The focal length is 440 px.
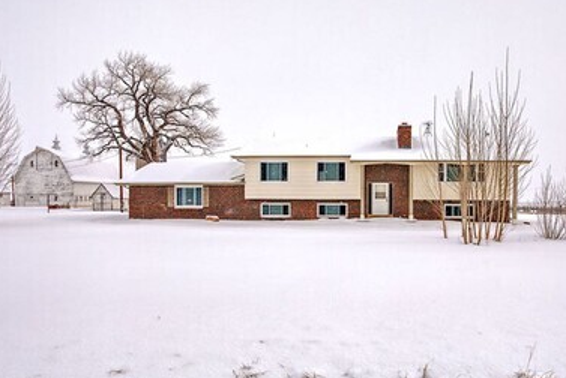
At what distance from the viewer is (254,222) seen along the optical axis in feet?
80.5

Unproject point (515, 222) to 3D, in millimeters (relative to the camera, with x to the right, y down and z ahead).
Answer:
(12614, 1825, 21924)

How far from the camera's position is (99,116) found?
38.9m

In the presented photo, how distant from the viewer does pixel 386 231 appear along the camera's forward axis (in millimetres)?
17985

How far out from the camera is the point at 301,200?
83.5 ft

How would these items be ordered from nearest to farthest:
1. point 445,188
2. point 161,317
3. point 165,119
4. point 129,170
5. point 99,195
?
point 161,317 → point 445,188 → point 165,119 → point 99,195 → point 129,170

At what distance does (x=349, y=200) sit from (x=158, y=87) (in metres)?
21.5

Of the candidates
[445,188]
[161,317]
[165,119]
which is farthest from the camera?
[165,119]

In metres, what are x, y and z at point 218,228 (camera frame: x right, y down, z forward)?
(-2.78, 1.84, 20.47)

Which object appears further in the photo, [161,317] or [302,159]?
[302,159]

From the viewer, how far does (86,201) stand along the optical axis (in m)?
52.7

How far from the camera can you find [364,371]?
3.92m

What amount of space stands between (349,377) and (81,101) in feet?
129

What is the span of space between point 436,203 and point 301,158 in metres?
8.06

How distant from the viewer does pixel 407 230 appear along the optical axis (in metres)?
18.9

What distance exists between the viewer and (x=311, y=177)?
25.2 meters

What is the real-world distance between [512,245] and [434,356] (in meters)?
9.86

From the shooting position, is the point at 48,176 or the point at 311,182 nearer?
the point at 311,182

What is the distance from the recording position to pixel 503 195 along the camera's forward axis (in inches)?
499

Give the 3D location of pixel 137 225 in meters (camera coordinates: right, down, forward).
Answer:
(-6.91, 1.86, 22.86)

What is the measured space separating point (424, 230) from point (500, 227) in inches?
234

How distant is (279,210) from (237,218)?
268cm
